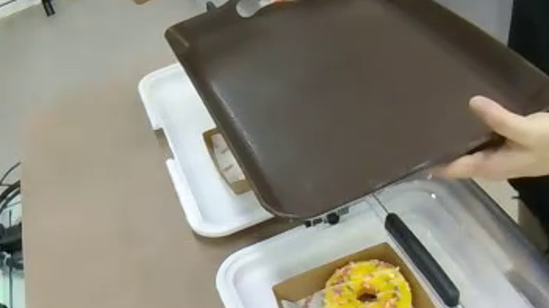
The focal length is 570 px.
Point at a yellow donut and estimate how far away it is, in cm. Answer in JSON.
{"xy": [368, 296], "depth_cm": 58.0}
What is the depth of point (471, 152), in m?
0.441
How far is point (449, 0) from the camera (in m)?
2.814
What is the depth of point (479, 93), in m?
0.487
